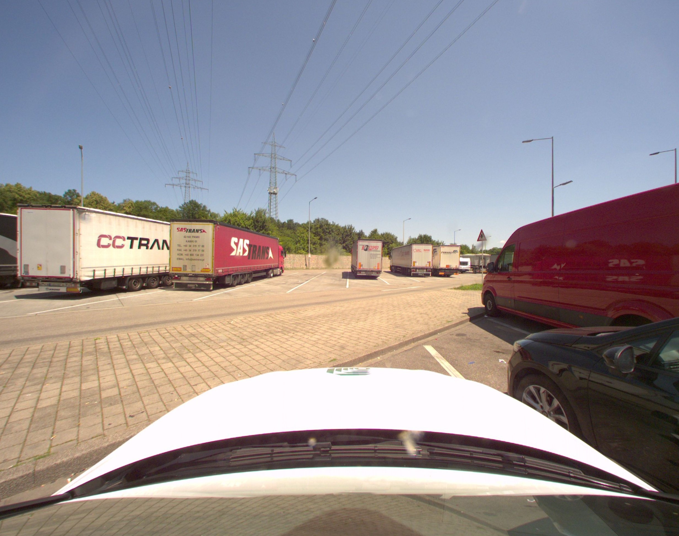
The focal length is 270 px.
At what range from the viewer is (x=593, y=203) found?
14.6 ft

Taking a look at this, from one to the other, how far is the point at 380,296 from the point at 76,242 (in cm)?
1343

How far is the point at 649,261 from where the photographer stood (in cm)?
343

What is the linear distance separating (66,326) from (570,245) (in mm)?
11598

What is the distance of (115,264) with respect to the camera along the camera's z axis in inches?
532

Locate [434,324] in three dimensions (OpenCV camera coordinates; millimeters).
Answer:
(2319, 1348, 6503)

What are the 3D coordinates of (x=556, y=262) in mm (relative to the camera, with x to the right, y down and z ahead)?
(4241, -102, 5158)

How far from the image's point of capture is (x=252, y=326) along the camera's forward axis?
6186 millimetres

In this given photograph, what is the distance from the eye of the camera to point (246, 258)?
1988 cm

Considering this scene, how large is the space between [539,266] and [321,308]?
5838mm

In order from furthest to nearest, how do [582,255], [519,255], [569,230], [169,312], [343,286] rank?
[343,286]
[169,312]
[519,255]
[569,230]
[582,255]

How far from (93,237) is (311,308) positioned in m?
11.2

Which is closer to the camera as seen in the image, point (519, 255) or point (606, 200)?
point (606, 200)

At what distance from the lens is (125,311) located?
30.9ft

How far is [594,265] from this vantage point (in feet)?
14.0

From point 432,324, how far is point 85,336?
7697 mm

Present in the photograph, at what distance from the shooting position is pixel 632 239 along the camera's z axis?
367cm

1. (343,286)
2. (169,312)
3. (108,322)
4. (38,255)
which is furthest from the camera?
(343,286)

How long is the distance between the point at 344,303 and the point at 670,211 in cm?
764

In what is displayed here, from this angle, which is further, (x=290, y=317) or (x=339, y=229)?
(x=339, y=229)

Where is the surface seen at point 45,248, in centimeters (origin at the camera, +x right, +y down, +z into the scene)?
(-1254, -82, 1170)

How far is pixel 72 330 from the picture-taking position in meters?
6.47

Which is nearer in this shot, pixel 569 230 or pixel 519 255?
pixel 569 230
